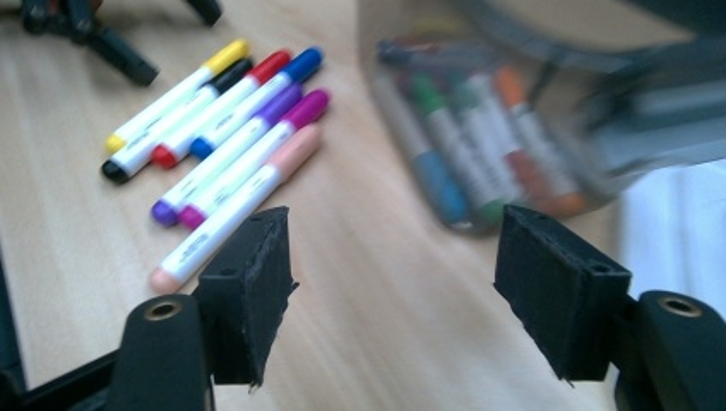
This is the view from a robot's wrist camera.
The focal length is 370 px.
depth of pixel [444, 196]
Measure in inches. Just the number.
8.4

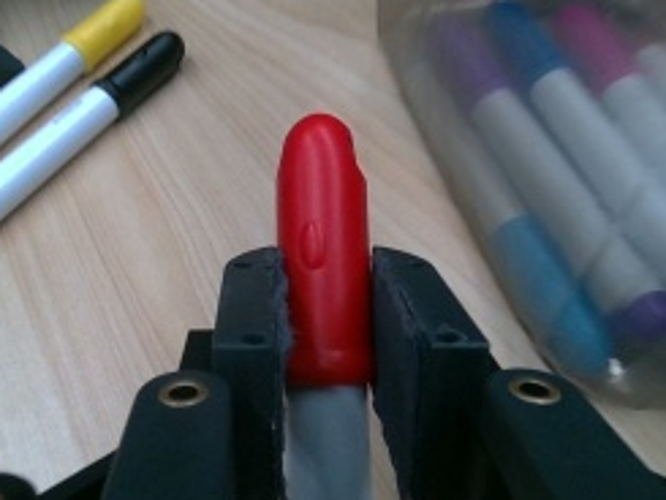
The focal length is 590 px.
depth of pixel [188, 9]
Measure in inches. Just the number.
11.1

